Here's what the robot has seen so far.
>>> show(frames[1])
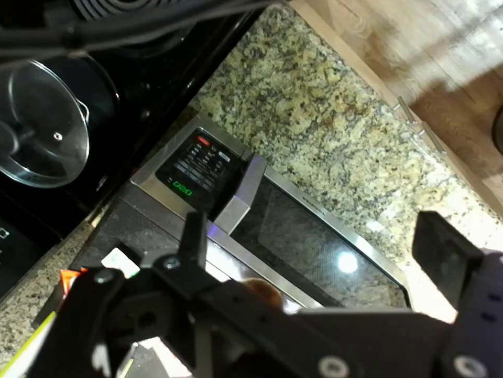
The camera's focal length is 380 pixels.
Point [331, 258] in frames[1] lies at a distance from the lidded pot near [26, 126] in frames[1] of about fifty centimetres.
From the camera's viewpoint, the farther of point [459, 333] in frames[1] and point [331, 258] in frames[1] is point [331, 258] in frames[1].
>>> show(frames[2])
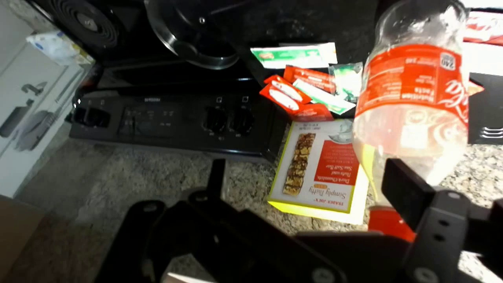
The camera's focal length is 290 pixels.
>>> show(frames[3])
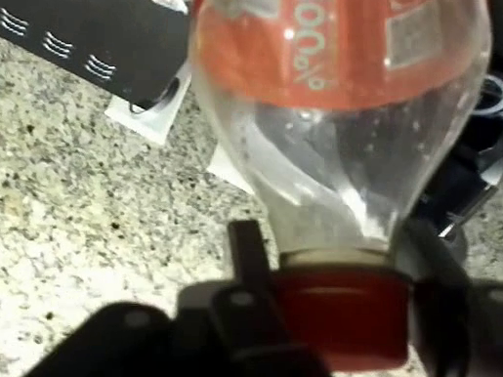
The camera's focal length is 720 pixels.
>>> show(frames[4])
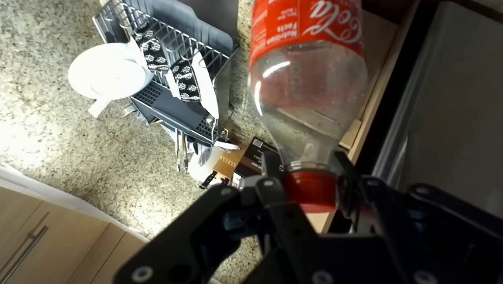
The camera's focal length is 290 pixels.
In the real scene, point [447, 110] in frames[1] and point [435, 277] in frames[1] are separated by one hundred forty-six centimetres, point to point.
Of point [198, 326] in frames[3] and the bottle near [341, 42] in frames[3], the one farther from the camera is the bottle near [341, 42] in frames[3].
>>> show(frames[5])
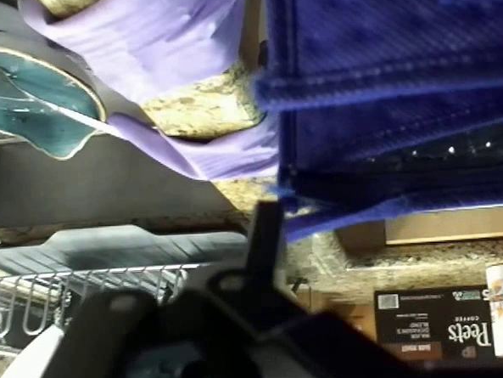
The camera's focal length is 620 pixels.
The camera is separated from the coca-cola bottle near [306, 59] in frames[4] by fifteen centimetres.
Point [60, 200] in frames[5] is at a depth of eighty-five centimetres.
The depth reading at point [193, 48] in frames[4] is seventy-nine centimetres.
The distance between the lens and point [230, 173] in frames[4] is one hundred twenty-eight centimetres.
